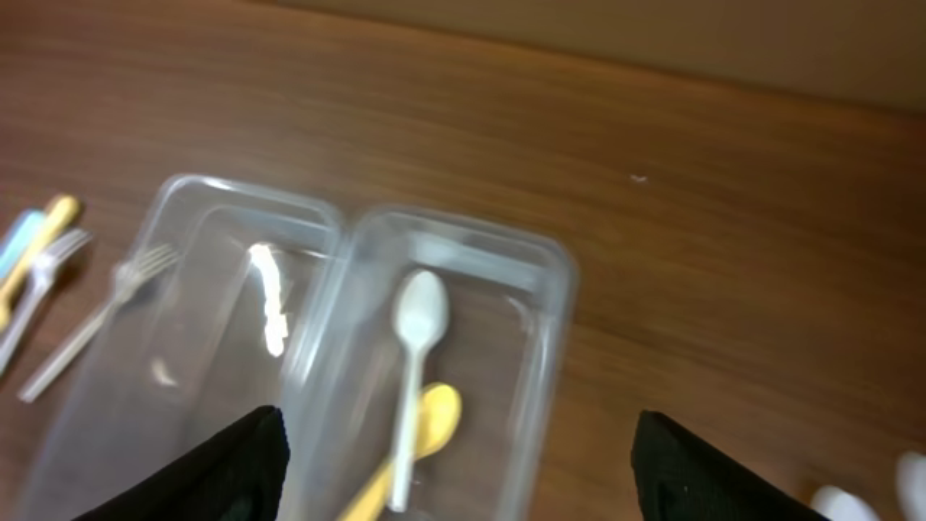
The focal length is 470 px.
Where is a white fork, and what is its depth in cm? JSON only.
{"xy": [133, 274], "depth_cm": 39.7}
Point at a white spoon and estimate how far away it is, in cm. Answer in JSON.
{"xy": [420, 313], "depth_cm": 34.5}
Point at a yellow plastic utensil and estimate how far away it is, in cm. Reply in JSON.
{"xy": [62, 209], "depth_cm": 41.6}
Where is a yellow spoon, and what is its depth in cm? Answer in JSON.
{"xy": [439, 403], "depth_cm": 32.3}
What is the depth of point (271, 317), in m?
0.37
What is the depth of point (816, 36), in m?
0.33
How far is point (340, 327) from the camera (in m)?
0.36
